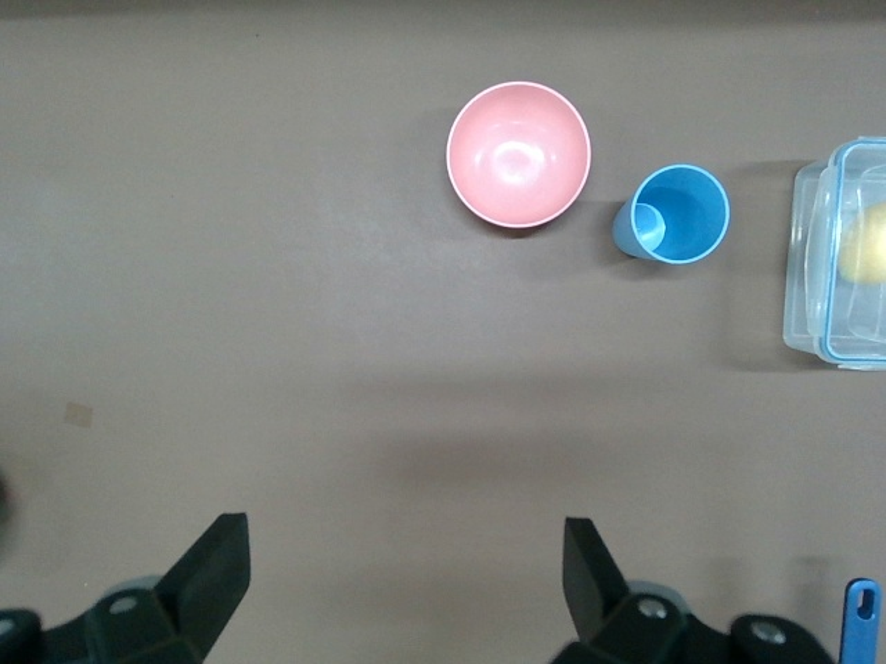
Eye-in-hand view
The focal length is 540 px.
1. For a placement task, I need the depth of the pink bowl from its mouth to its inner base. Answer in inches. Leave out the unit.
1.5
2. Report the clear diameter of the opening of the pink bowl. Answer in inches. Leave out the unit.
4.9
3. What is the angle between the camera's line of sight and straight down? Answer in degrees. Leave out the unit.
4
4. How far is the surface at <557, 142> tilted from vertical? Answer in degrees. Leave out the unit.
45
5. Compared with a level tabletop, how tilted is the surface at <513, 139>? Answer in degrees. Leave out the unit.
16
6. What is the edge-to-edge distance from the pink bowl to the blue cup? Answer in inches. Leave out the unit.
1.5
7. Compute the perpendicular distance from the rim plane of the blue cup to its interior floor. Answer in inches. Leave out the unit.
4.0
